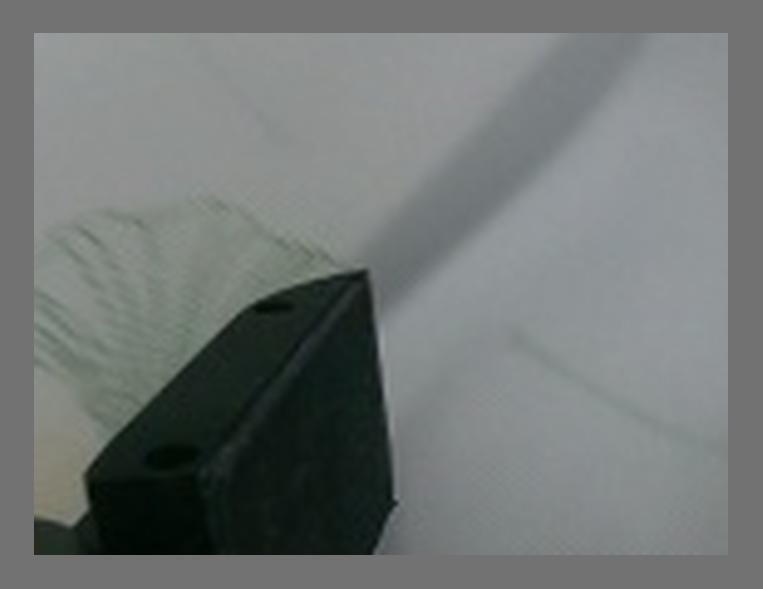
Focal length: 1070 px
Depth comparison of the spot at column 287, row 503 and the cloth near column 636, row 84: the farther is the cloth near column 636, row 84.
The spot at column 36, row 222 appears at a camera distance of 135mm.
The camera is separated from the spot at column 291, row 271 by 129mm.
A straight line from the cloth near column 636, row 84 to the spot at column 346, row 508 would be 71mm long.
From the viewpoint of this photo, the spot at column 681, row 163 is 129mm away.
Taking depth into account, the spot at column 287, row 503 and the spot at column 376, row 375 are 21mm apart.
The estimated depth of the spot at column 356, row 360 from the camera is 96mm.
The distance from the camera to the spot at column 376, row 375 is 101mm.
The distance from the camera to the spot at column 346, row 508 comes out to 93mm.
